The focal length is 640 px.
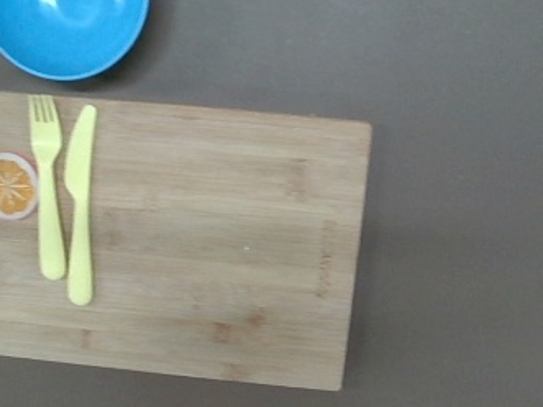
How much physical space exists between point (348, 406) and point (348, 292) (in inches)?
4.37

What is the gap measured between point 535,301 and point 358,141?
0.690ft

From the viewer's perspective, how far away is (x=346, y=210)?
54.3cm

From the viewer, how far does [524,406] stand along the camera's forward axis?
576mm

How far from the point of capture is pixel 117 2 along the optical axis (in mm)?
512

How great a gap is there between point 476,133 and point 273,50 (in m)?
0.182

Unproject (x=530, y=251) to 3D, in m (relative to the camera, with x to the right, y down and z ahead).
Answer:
(0.222, 0.042, 0.551)

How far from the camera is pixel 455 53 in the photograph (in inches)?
20.66

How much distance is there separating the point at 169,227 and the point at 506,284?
29.6cm

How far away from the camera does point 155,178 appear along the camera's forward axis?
542 mm

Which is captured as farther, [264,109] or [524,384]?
[524,384]

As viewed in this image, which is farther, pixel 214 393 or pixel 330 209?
pixel 214 393

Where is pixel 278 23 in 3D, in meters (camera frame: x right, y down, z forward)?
(0.005, -0.147, 0.525)

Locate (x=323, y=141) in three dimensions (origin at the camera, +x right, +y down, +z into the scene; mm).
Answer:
(43, -51, 534)

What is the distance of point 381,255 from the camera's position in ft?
1.823

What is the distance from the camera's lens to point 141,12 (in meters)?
0.485

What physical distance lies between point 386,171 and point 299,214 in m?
0.082

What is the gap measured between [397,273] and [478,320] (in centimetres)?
8.4

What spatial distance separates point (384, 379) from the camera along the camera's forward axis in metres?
0.575

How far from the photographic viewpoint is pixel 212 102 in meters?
0.537
